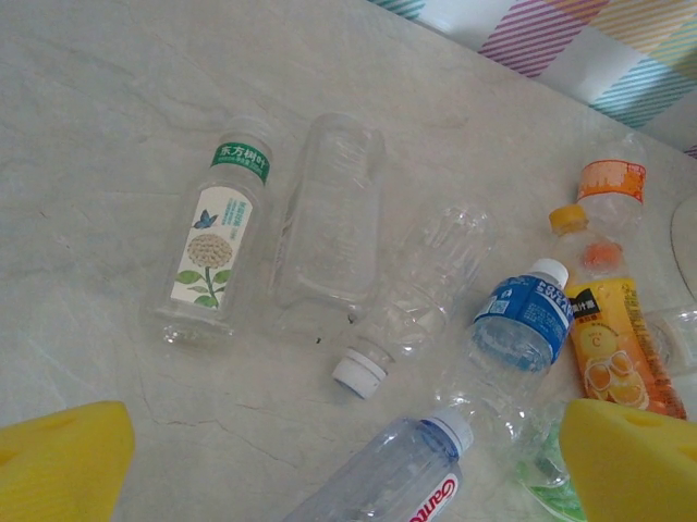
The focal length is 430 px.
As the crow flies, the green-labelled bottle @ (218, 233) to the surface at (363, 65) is 27.9 cm.
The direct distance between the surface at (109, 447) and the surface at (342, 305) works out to 15.8 cm.
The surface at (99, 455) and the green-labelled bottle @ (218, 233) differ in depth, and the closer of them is the surface at (99, 455).
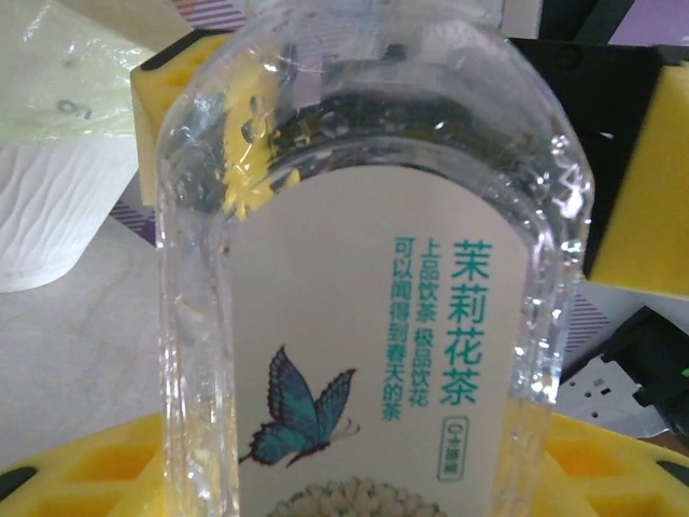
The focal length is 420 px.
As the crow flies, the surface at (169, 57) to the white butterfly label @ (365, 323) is 9.4 cm.
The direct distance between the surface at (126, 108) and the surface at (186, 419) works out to 35.3 cm.
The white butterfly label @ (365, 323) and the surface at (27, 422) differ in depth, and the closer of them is the white butterfly label @ (365, 323).
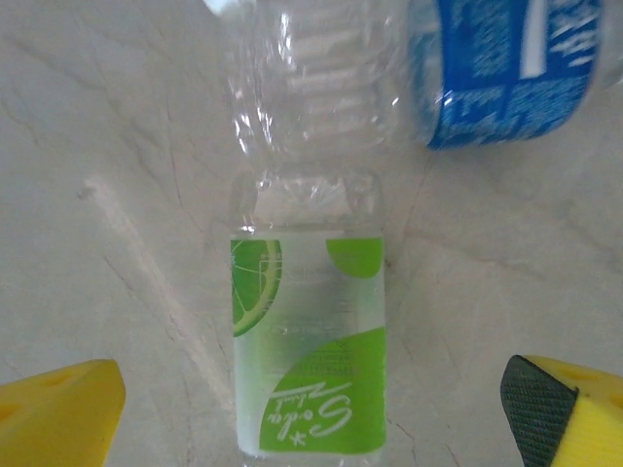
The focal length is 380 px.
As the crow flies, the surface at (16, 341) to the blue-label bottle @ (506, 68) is 25.5 cm.
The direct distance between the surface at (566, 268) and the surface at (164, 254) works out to 18.7 cm.
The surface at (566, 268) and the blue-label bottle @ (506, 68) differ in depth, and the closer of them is the blue-label bottle @ (506, 68).
